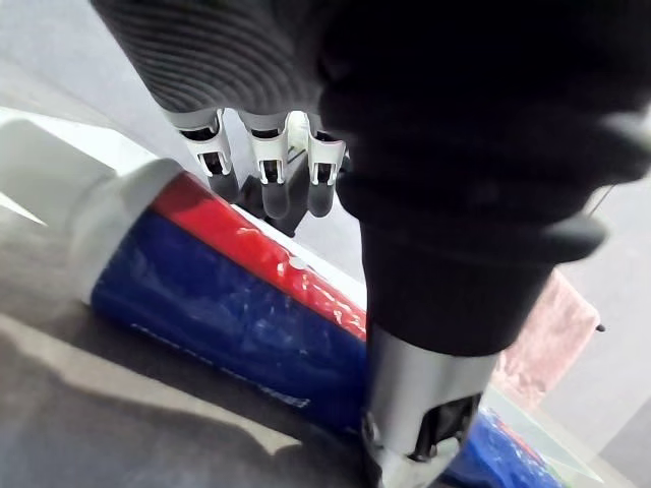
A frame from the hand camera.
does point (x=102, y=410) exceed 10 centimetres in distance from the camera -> Nope.
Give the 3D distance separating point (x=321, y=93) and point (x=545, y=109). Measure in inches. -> ~1.5 inches.
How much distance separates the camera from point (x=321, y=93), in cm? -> ~6.2 centimetres.
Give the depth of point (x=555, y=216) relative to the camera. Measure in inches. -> ~2.0 inches.
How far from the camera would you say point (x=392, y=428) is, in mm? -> ~78 millimetres.
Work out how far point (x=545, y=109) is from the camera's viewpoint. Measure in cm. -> ~4.3 centimetres.
